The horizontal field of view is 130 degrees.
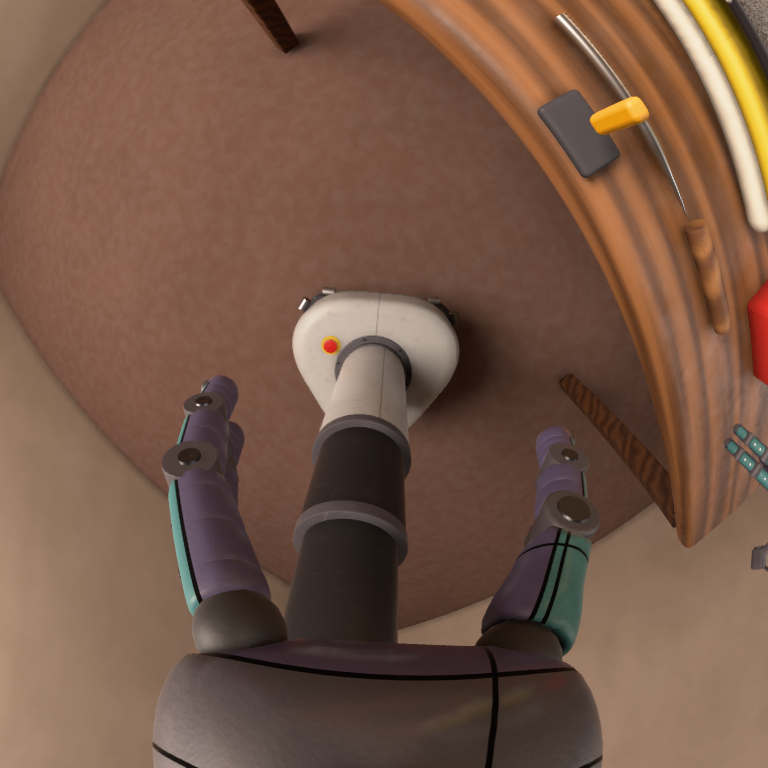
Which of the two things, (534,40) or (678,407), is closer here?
(534,40)

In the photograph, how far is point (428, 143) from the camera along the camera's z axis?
78.8 centimetres

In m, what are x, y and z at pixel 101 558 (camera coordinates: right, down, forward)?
(-1.189, 0.734, 0.932)

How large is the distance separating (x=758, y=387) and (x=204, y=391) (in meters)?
0.649

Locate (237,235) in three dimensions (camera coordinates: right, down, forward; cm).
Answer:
(-45.5, -46.1, 91.2)

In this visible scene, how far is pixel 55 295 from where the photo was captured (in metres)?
0.971

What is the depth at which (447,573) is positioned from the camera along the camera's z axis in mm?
1585

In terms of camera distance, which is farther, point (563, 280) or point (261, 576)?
point (563, 280)

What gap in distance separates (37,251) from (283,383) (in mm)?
1414

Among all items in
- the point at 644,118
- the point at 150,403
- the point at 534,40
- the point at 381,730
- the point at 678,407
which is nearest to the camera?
the point at 381,730

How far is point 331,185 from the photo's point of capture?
85.0 centimetres

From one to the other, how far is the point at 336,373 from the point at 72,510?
4.425 ft

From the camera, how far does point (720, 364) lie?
274 millimetres

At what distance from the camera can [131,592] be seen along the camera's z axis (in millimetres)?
952

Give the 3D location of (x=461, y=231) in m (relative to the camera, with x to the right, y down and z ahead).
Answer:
(0.226, -0.445, 0.900)

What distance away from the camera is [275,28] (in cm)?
50.4

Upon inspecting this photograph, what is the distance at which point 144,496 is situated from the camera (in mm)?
1309

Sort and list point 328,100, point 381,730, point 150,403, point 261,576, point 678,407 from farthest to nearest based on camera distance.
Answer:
point 150,403 > point 328,100 > point 678,407 > point 261,576 > point 381,730

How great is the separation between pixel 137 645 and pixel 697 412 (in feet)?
5.923

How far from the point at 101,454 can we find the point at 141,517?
0.367 m

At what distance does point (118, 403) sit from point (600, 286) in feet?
6.507

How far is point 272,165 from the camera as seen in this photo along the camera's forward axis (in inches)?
32.26

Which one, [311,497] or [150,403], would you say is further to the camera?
[150,403]
